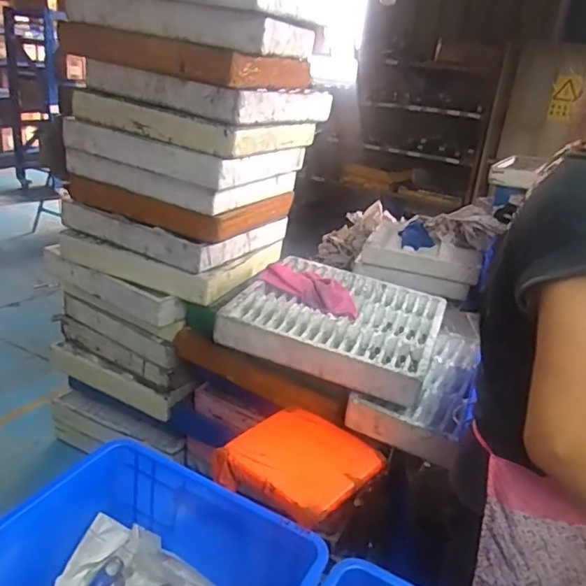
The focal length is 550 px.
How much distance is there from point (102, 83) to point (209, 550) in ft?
4.169

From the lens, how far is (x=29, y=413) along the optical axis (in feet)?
6.671

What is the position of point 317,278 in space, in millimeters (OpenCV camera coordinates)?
(73, -44, 1675)

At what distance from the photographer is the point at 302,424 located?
4.547ft

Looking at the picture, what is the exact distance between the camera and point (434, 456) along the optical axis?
1.257 meters

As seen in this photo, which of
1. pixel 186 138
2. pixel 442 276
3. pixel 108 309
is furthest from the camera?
pixel 442 276

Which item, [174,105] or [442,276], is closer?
[174,105]

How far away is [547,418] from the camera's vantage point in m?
0.661

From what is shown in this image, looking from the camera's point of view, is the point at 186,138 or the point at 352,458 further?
the point at 186,138

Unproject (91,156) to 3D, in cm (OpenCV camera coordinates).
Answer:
(-57.9, -39.1, 158.4)

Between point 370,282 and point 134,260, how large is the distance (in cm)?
73.1

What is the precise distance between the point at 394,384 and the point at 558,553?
1.927ft

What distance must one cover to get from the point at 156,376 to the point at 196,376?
0.138 meters

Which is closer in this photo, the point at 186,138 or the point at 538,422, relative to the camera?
the point at 538,422

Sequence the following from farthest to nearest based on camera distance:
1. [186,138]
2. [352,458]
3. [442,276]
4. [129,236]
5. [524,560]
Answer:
[442,276], [129,236], [186,138], [352,458], [524,560]

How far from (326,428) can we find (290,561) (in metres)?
0.695

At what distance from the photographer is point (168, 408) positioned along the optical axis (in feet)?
5.777

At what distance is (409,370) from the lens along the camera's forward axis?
1350 millimetres

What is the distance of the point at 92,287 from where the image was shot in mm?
1722

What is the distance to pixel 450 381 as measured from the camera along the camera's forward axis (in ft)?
4.918

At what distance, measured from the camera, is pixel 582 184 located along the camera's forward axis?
2.159 ft

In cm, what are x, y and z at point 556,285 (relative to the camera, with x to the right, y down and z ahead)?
(30.7, -0.9, 64.3)

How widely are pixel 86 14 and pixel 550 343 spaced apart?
4.606 ft
